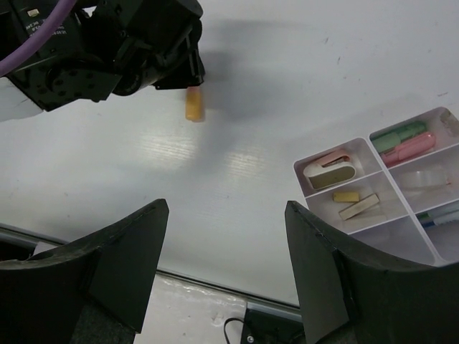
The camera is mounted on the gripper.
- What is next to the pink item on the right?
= A green item lies next to it in the same compartment.
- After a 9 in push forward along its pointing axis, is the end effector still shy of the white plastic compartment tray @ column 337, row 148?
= No
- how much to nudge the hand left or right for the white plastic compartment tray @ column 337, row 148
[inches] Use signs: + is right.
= +5.2
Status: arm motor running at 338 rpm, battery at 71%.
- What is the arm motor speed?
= The arm motor is running at 338 rpm.
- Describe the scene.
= A wrist or gripper camera looks down at a pale tabletop, with two dark gripper fingers at the bottom of the view. A black robotic arm or gripper at the upper left is at a small orange-tan object, and a divided container of small items sits at the right. Dark equipment and a cable are visible beyond the table's lower edge.
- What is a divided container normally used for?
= It is normally used for sorting and storing small items separately.
